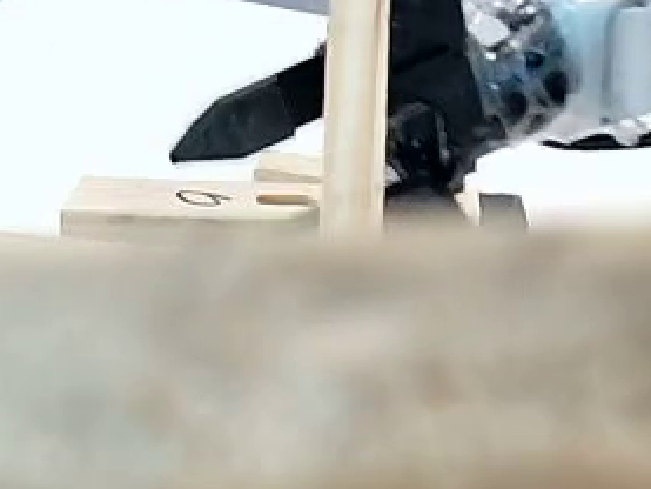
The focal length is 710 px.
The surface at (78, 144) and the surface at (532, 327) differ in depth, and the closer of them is the surface at (532, 327).
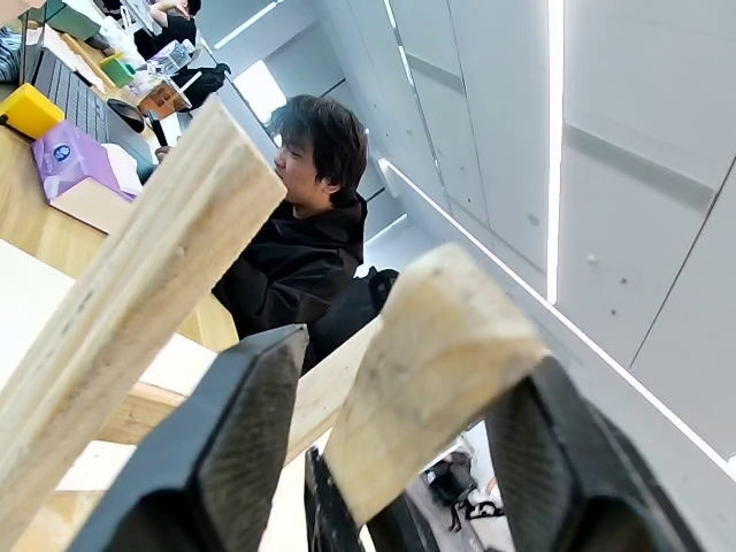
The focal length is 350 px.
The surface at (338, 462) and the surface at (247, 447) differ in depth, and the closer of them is the surface at (247, 447).
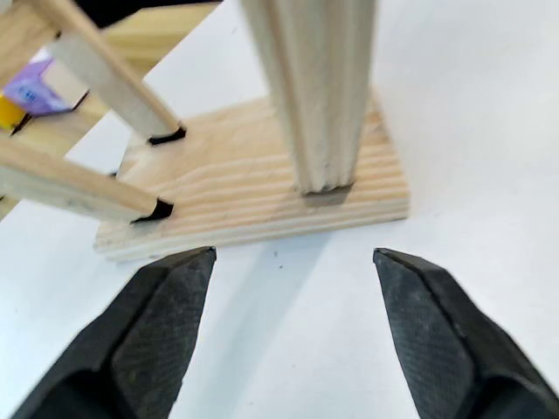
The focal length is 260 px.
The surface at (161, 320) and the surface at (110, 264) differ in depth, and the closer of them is the surface at (161, 320).
